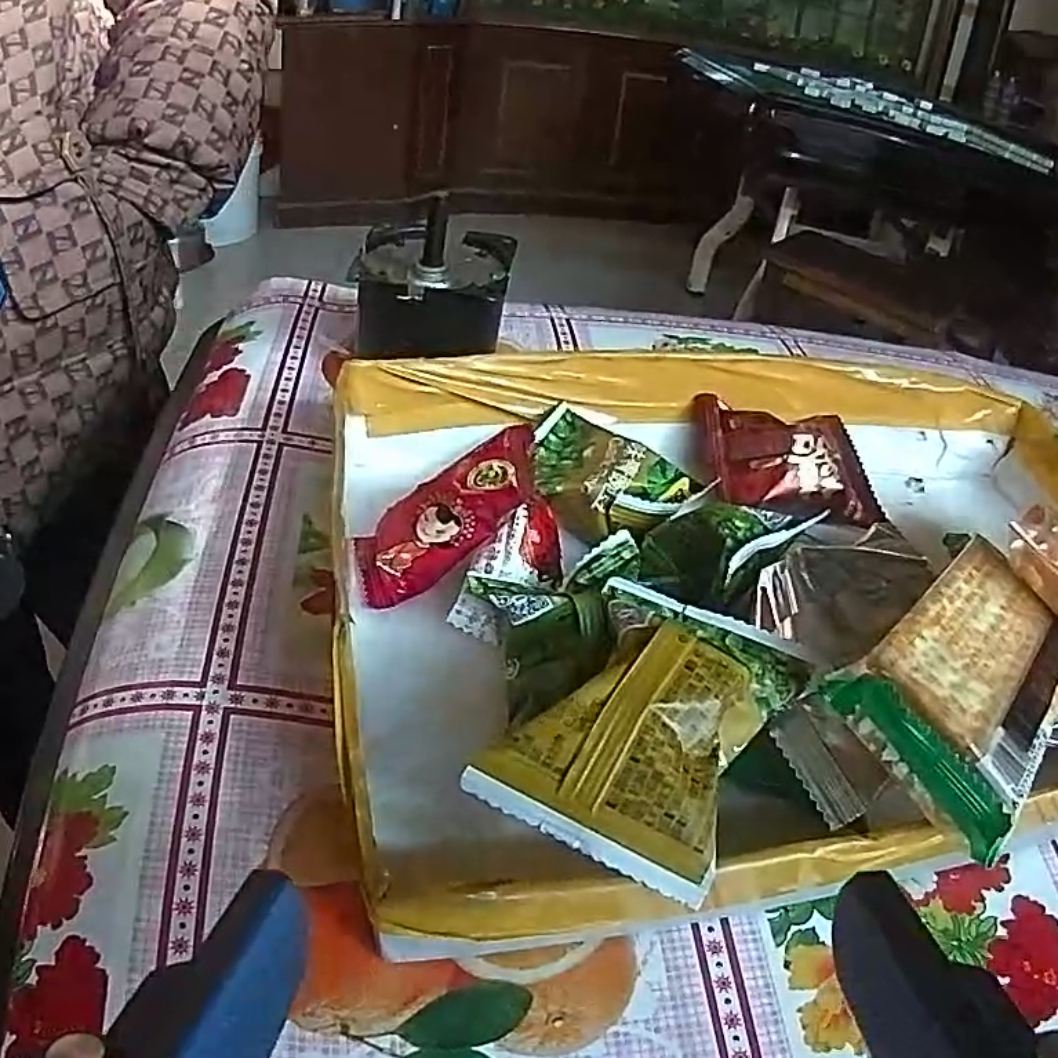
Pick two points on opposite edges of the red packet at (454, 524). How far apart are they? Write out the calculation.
True span ≈ 2.4 cm
Endpoints: (423, 483), (474, 549)
Span in the image = √((474 - 423)² + (549 - 483)²) = 83 px
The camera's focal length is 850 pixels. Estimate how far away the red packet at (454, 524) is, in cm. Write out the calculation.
Distance from the camera = focal length · true span / span in the image = 850 · 2.4 / 83 = 24.6 cm
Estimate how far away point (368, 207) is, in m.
2.467
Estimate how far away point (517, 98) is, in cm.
235.5
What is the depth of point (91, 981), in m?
0.150
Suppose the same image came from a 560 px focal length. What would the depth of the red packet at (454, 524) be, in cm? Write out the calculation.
Distance from the camera = focal length · true span / span in the image = 560 · 2.4 / 83 = 16.2 cm
